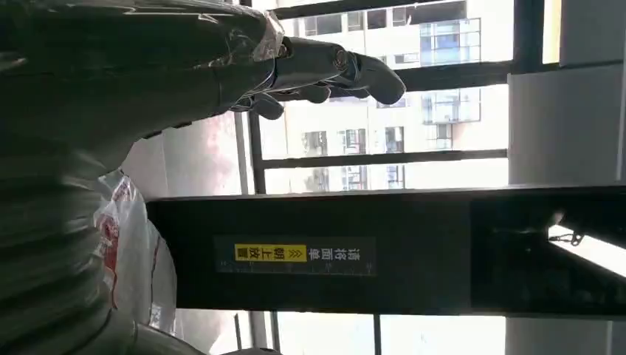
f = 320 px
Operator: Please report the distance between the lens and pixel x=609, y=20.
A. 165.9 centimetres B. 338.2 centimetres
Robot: A
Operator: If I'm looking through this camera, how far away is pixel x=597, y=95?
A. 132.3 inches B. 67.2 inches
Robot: B
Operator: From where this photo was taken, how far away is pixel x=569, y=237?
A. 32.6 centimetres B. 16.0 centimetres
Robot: A
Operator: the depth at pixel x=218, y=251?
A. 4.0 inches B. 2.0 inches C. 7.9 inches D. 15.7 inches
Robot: D
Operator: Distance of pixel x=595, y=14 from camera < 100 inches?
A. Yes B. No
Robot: A
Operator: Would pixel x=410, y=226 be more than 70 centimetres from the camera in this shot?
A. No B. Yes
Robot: A
